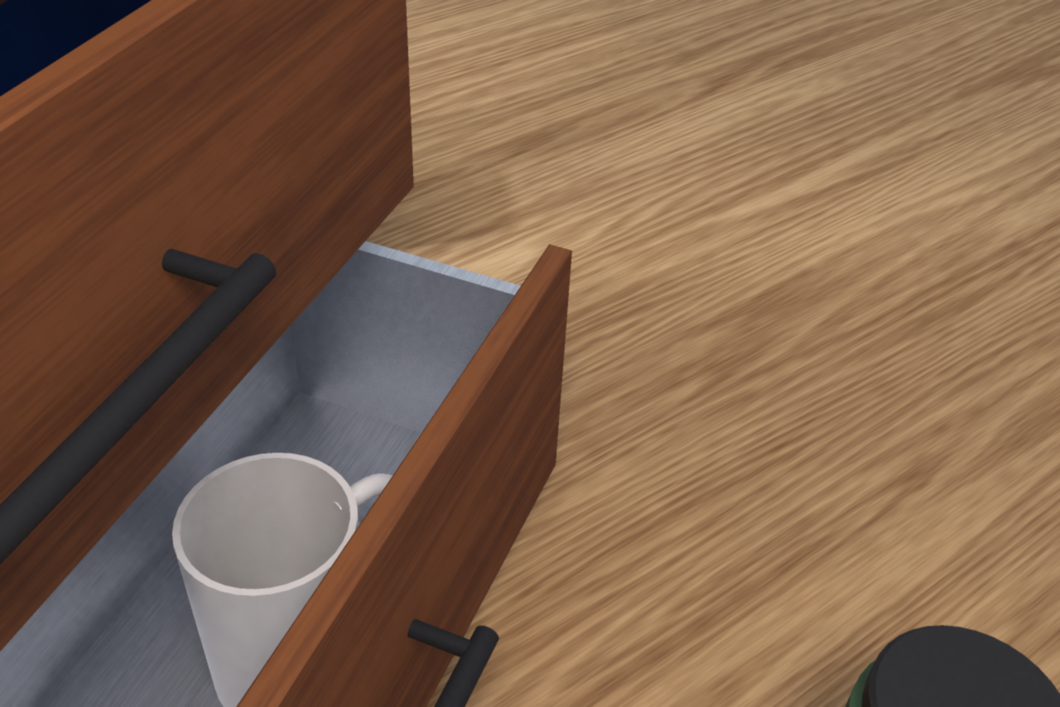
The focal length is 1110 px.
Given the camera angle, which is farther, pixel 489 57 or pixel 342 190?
pixel 489 57

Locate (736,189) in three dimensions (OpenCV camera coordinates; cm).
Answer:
(16.2, -12.9, 87.0)

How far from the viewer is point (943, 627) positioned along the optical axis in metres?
0.419

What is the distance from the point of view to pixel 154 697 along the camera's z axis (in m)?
0.519

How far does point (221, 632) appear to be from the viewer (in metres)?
0.458

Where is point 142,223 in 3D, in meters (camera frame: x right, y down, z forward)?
(-0.124, -0.041, 0.354)

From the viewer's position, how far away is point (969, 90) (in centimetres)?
100.1

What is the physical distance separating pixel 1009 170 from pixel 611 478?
484 mm

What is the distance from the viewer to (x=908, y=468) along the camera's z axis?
657mm

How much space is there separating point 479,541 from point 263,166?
21.0cm

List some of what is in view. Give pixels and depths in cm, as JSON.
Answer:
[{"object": "mug", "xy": [260, 547], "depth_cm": 52.5}]

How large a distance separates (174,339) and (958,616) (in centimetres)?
43.7

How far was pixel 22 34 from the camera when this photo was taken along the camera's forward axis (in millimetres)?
498

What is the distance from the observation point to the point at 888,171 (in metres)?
0.896

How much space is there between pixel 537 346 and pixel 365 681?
0.175 metres

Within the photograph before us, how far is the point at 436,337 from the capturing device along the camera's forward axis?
0.594 m

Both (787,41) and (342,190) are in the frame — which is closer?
(342,190)
